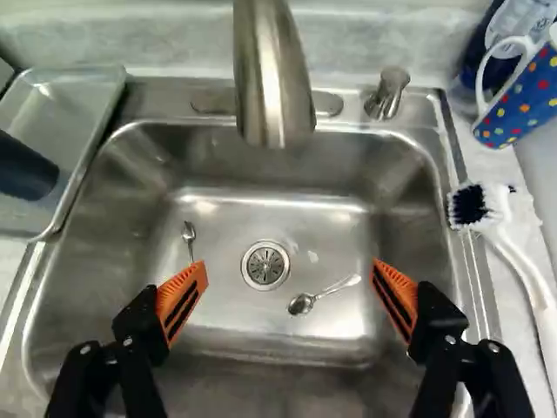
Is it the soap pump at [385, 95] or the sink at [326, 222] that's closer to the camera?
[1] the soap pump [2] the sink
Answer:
1
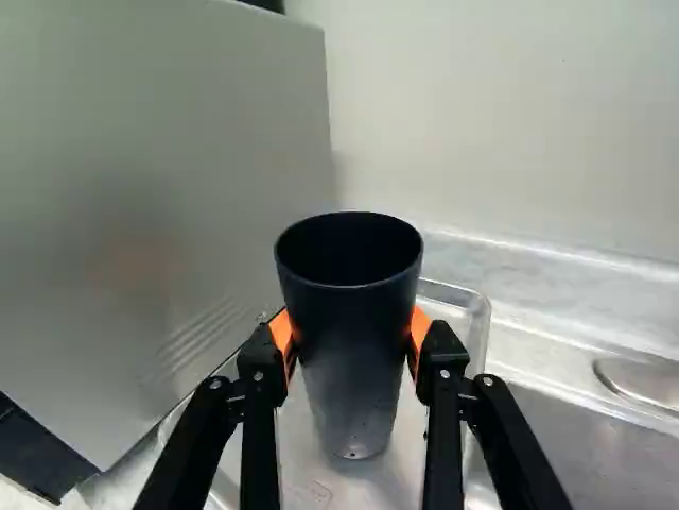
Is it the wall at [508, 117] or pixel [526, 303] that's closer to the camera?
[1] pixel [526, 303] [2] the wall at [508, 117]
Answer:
2
